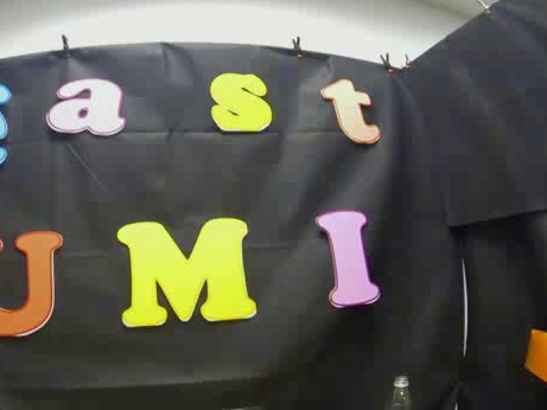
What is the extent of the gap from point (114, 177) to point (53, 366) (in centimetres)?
56.1

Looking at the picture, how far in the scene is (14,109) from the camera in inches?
34.70

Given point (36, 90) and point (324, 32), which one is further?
point (324, 32)

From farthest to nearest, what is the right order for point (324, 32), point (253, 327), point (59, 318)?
1. point (324, 32)
2. point (253, 327)
3. point (59, 318)

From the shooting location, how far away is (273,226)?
1.005 metres

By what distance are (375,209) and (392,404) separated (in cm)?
62.2

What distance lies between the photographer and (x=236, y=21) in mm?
1299

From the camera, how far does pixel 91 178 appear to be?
88.6 centimetres

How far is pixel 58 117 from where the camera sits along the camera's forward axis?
915mm

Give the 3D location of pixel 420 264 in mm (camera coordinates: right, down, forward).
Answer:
(440, 164, 1050)

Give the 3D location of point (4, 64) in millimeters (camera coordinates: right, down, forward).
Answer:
(-764, -579, 922)

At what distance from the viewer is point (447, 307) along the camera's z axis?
1.024 m

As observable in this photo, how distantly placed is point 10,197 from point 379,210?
100.3 cm

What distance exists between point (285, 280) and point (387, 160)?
53.8cm

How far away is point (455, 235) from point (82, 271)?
1.072 metres

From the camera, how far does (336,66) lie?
1.302m

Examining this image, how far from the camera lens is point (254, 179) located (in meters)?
1.043

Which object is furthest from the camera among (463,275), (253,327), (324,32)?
(324,32)

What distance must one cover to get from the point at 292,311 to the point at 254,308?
0.101m

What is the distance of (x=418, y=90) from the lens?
4.190 feet

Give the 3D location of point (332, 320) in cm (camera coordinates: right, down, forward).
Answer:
(16.8, 32.8, 95.5)

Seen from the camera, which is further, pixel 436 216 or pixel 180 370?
pixel 436 216

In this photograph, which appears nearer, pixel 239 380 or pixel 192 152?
pixel 239 380
